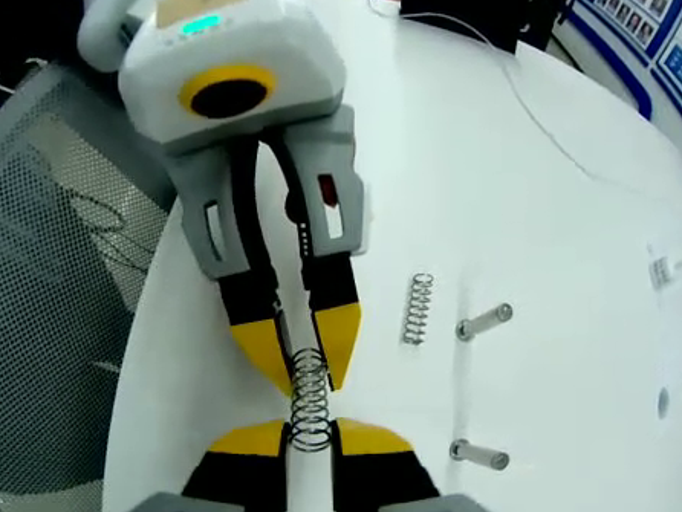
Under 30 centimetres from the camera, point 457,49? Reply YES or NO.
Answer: NO.
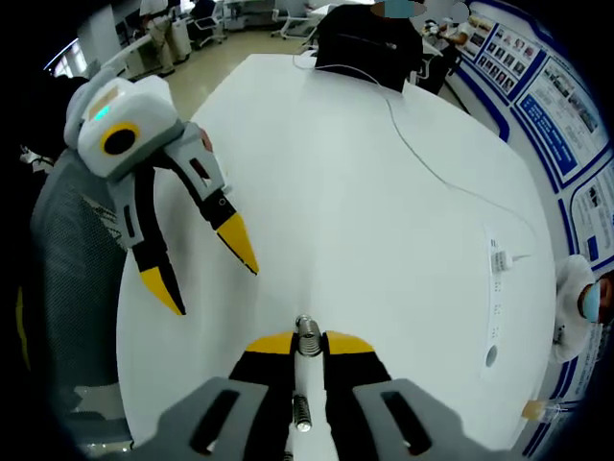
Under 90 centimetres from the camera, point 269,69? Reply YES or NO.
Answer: YES.
